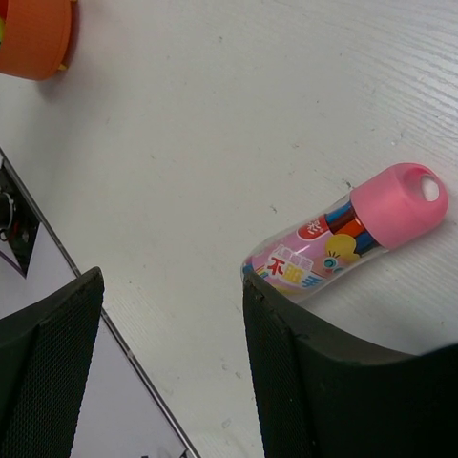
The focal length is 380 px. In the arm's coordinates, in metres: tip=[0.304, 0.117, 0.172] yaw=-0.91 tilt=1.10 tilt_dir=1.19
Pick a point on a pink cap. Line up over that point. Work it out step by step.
Pink cap: at (392, 207)
Going straight down, the gripper lands at: (313, 259)
Error right in the image: about 0.046 m
Error up in the image: about 0.031 m
Image right, in the arm's axes = (cos(yaw), sin(yaw)) = (cos(-0.91), sin(-0.91)) = (0.614, -0.790)
Image up, in the arm's axes = (-sin(yaw), cos(yaw)) = (0.790, 0.614)
Move = error right * image right + error up * image up = 0.046 * (0.614, -0.790) + 0.031 * (0.790, 0.614) = (0.053, -0.017) m
New position = tip + move = (0.304, 0.117) + (0.053, -0.017) = (0.357, 0.100) m
Length of the move = sqrt(0.053^2 + (-0.017)^2) = 0.056 m
Lined up before moving (within 0.02 m)? 0.056 >= 0.02, so no
